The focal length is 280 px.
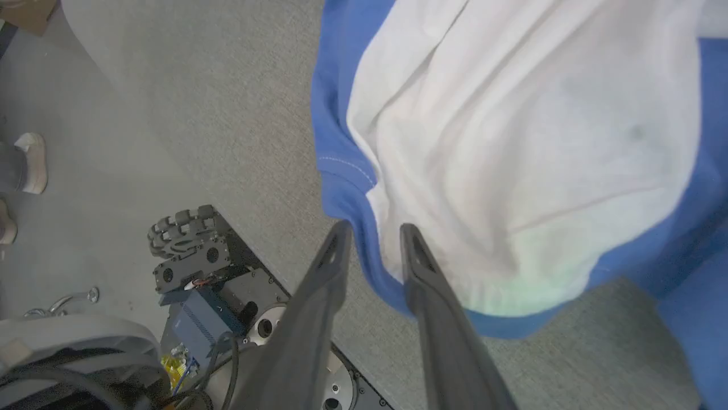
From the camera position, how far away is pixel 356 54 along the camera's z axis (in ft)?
0.432

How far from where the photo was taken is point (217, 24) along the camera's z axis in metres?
0.199

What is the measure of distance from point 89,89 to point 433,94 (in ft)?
4.412

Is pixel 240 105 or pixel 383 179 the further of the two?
pixel 240 105

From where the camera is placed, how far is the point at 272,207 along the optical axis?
0.584 feet

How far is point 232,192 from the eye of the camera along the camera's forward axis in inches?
7.60

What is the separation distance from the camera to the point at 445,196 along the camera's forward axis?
5.03 inches

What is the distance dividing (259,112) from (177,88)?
0.298 ft

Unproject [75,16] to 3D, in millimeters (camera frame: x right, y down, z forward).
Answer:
(-323, -208, 292)

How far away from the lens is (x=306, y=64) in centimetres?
17.0

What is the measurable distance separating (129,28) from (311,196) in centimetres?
25.2

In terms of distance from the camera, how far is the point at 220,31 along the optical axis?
0.198 meters

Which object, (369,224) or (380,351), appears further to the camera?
(380,351)

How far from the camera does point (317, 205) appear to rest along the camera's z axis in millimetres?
164

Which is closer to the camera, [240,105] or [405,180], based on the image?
[405,180]

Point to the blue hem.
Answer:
[335, 171]

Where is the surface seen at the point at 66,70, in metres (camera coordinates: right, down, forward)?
(-1.167, -0.514, 1.033)

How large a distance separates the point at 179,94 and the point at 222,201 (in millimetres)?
97
